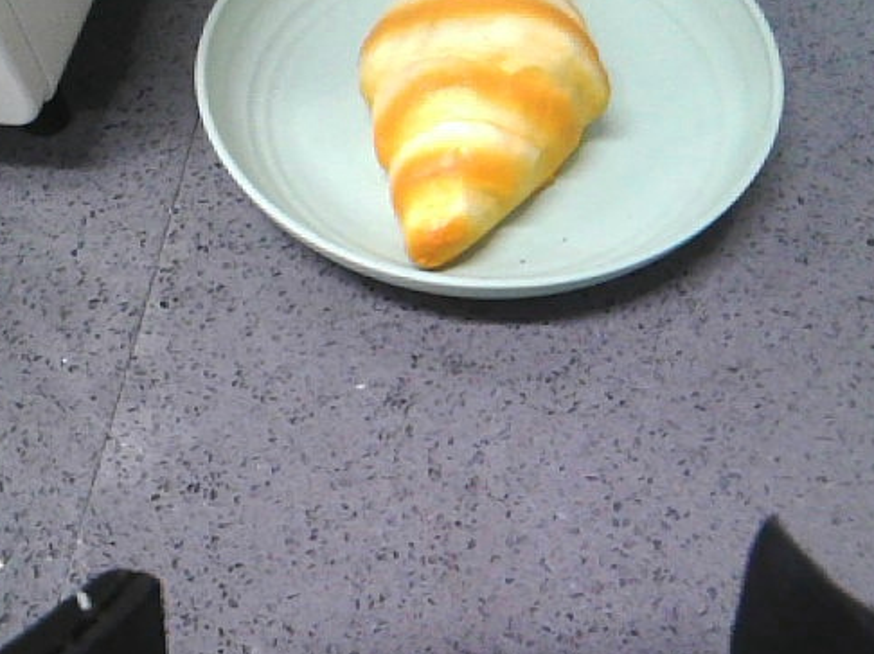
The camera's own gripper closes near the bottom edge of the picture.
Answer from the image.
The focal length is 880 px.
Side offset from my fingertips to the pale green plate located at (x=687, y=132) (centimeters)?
Something like 8.6 centimeters right.
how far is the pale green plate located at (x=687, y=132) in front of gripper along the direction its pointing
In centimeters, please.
Around 22.4 centimeters forward.
